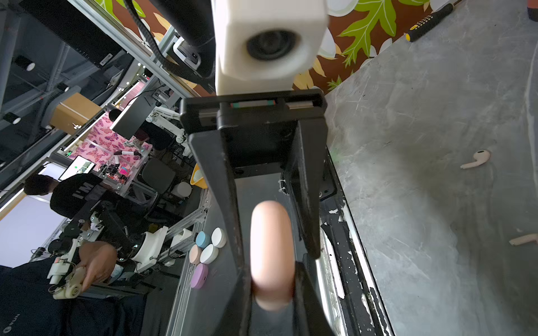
The pink earbud @ [477, 159]: still ahead of the fingertips after they advance 7.4 centimeters in the direction they face? Answer: yep
How far do I need to slide sideways to line up with the pink earbud @ [477, 159]? Answer: 29.3 centimeters to the right or so.
